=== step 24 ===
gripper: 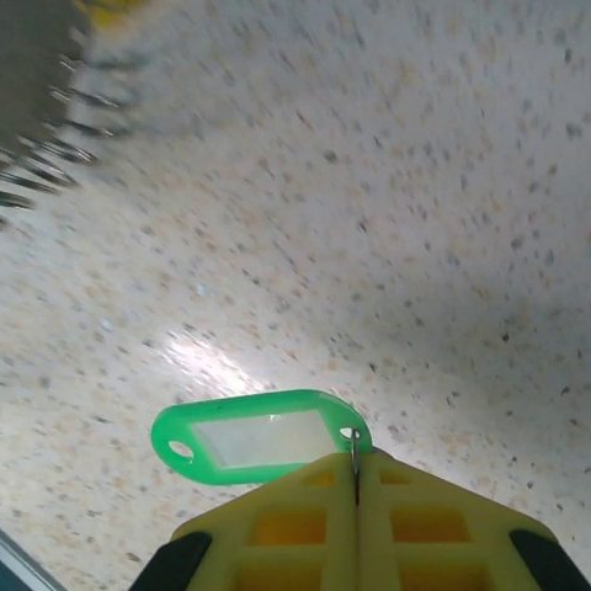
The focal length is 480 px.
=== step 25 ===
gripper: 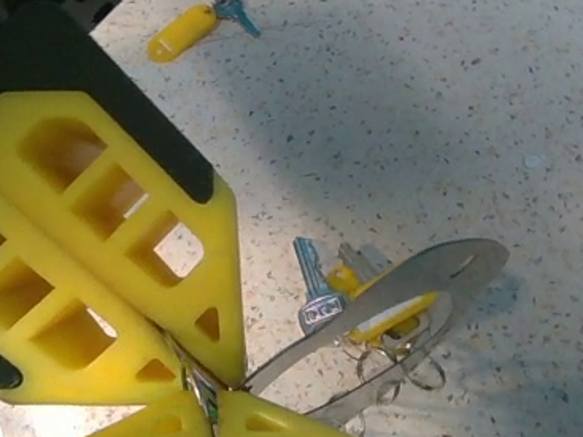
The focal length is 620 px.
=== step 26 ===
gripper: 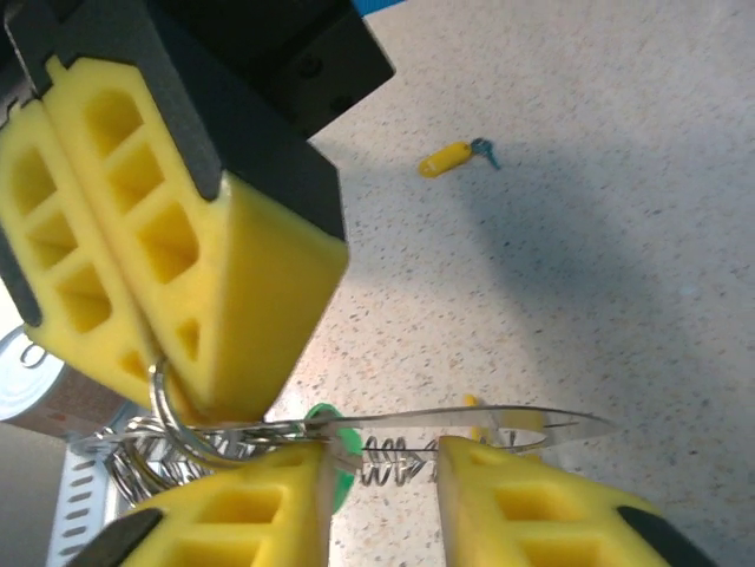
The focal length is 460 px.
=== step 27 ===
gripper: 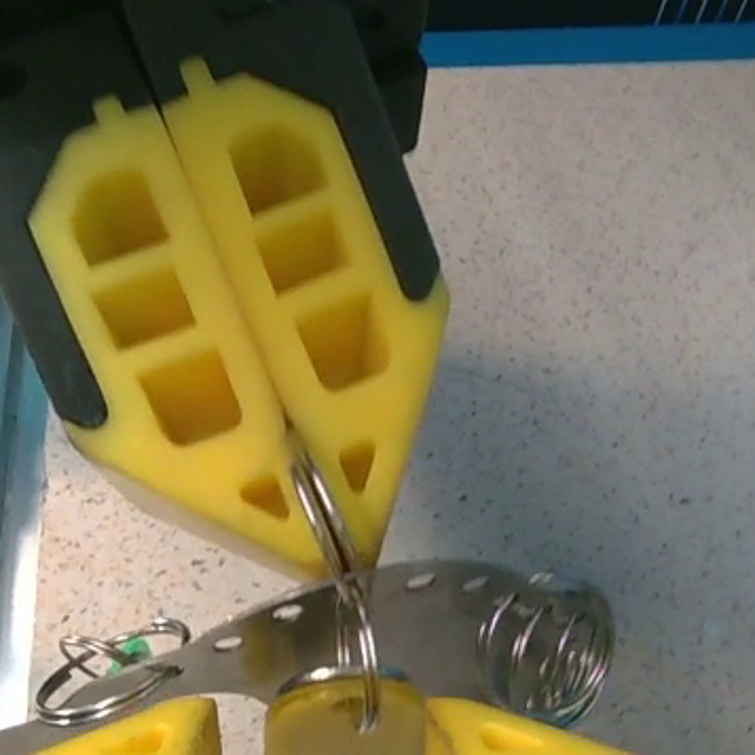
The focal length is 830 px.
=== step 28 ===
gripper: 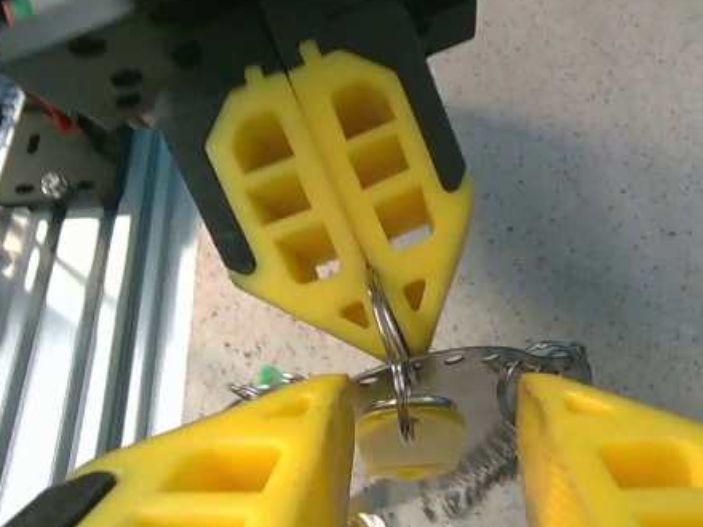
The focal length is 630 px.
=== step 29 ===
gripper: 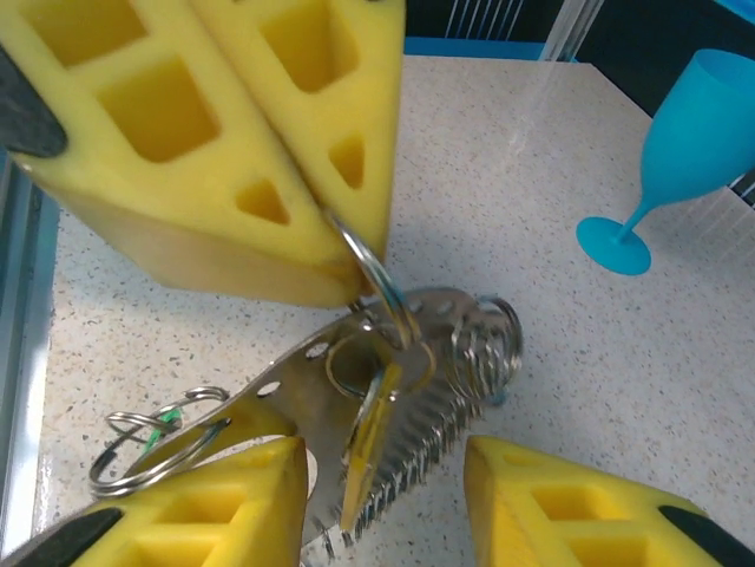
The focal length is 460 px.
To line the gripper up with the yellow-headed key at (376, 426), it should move 0.1 inches left and 0.4 inches up.
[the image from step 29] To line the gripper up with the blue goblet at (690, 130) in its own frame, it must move 1.2 inches up.
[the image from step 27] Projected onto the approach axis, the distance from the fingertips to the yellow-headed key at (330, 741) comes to 0.4 inches.
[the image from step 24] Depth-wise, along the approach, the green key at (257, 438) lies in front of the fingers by 0.3 inches.
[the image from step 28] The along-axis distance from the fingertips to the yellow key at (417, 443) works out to 0.7 inches.
